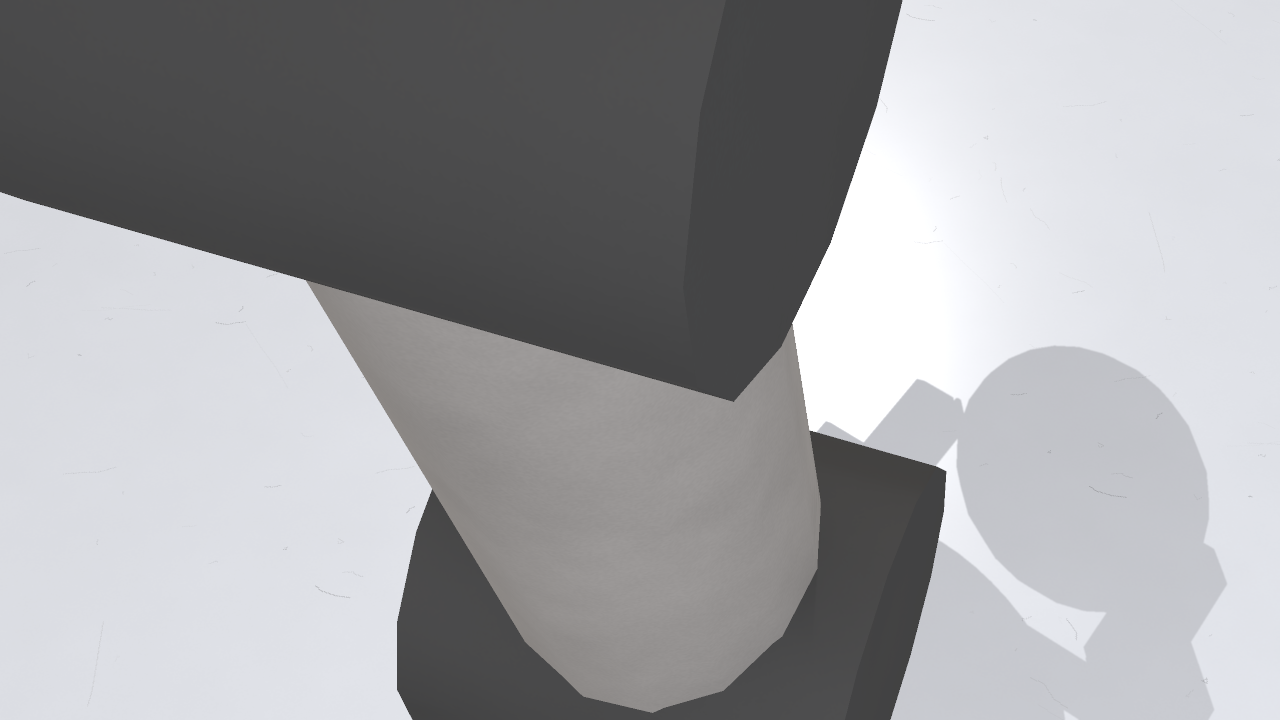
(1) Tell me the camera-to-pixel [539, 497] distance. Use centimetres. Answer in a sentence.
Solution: The estimated depth of pixel [539, 497] from the camera is 34.0 centimetres.
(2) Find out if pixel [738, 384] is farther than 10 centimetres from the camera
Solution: yes
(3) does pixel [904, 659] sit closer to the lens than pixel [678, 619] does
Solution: no
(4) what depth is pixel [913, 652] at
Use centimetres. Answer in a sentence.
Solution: Looking through the camera, pixel [913, 652] is about 67.5 centimetres away.
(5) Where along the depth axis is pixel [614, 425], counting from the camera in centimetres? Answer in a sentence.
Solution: Pixel [614, 425] appears at a camera distance of 31.7 centimetres.
